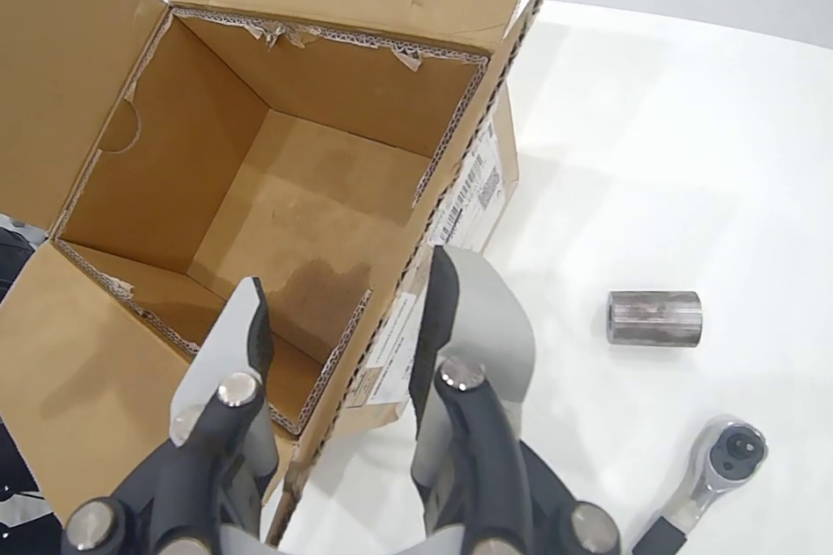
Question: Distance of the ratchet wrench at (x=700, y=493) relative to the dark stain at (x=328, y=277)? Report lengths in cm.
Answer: It comes to 32.4 cm.

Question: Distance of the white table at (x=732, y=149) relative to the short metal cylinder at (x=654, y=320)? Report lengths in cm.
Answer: It comes to 15.0 cm.

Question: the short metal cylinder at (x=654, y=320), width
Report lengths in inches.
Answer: 1.4 in, roughly.

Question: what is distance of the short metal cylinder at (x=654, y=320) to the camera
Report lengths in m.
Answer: Around 0.272 m.

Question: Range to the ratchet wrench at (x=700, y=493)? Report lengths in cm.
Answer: The ratchet wrench at (x=700, y=493) sits about 26.8 cm away.

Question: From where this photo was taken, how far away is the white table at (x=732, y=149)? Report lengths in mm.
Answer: It's about 297 mm away.

